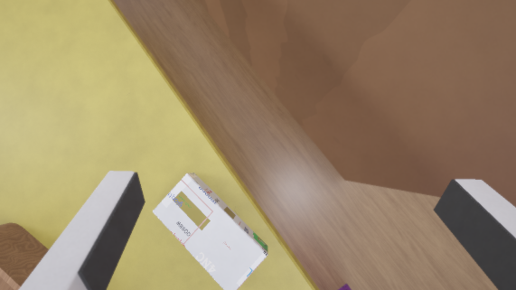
the box at (211, 232) left/right of gripper:
left
point (362, 70) left/right of gripper:
right
point (122, 259) left/right of gripper:
left
forward fingertip travel left to the box at (211, 232):
63 mm
